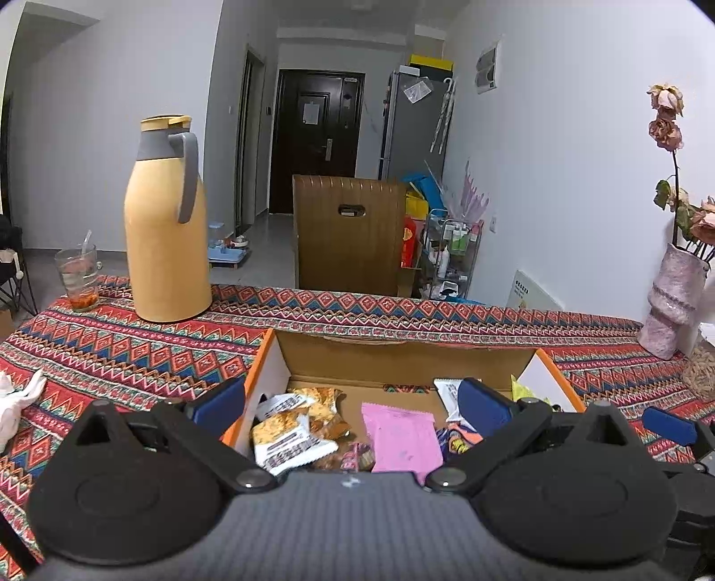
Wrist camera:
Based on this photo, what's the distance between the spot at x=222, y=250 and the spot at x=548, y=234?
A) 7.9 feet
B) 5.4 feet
A
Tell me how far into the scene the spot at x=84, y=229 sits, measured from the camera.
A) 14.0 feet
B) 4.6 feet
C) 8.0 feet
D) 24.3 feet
C
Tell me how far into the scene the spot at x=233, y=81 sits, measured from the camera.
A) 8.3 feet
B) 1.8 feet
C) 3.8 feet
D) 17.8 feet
A
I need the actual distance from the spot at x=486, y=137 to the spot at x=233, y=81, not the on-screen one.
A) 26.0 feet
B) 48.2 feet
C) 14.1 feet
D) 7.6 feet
D
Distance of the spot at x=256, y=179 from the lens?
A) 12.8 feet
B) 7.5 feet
A
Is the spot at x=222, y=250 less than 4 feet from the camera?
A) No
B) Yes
A
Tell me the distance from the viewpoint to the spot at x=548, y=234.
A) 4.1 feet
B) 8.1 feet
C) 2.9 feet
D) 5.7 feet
A
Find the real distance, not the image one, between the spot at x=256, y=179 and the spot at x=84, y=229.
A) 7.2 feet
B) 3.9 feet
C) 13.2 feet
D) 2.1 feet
A
